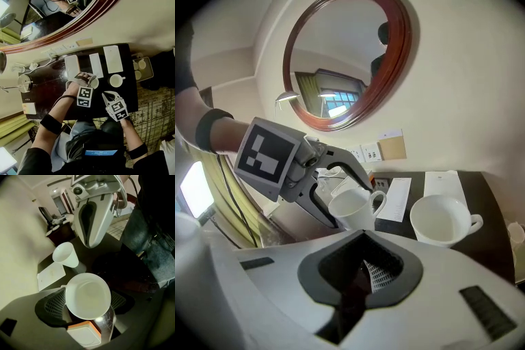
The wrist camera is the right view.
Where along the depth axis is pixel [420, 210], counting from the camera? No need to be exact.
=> 14cm
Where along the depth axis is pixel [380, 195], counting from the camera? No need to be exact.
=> 33cm
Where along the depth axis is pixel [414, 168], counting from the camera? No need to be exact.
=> 37cm
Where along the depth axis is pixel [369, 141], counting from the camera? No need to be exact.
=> 44cm
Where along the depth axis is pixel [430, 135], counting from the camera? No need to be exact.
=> 27cm
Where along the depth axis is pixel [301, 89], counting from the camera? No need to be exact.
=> 128cm
